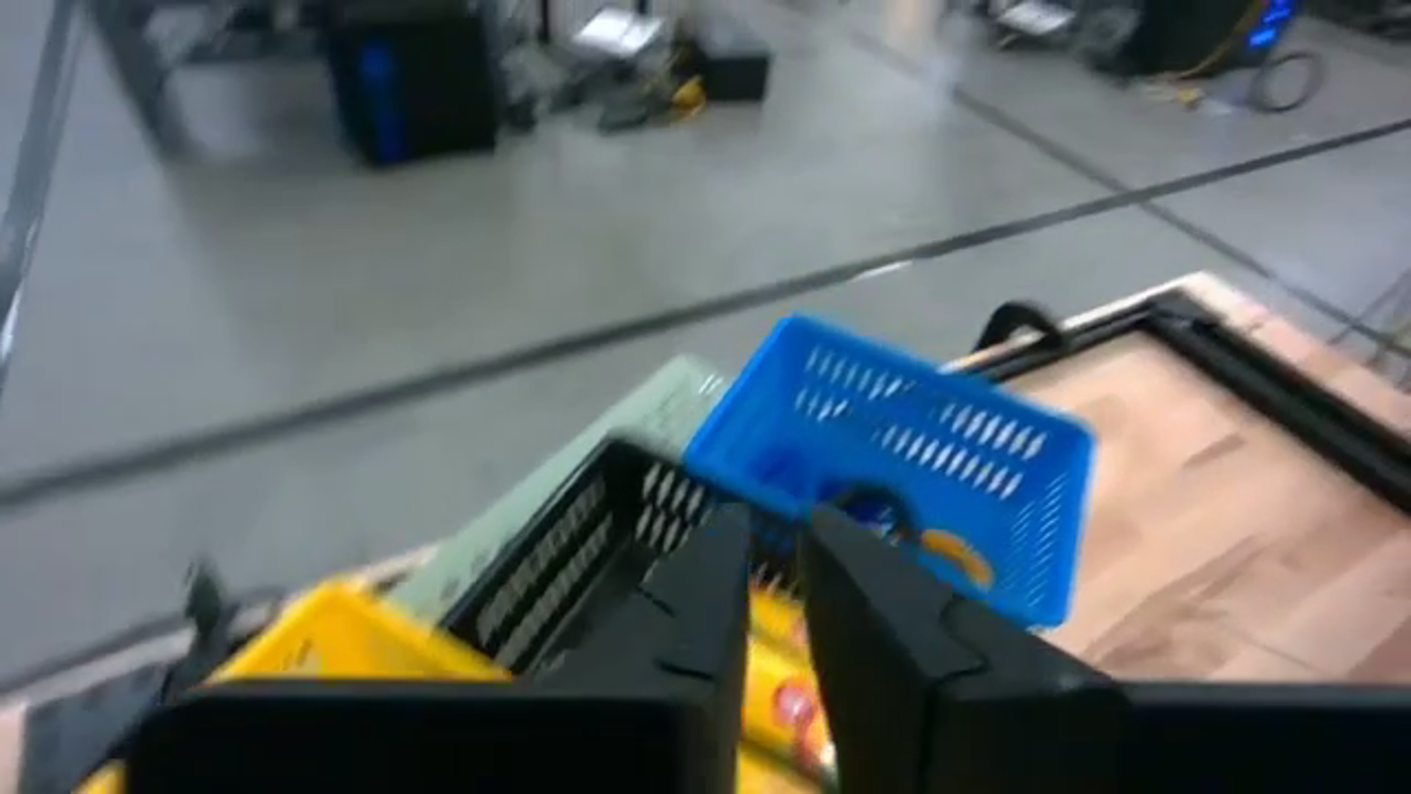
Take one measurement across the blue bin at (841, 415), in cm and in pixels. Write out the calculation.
Real size ≈ 15.5 cm
Opposite edges: (737, 381), (1079, 535)
Apparent size = √((1079 - 737)² + (535 - 381)²) = 375 px
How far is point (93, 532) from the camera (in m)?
1.385
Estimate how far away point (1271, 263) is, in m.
2.685
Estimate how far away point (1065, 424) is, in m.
0.325
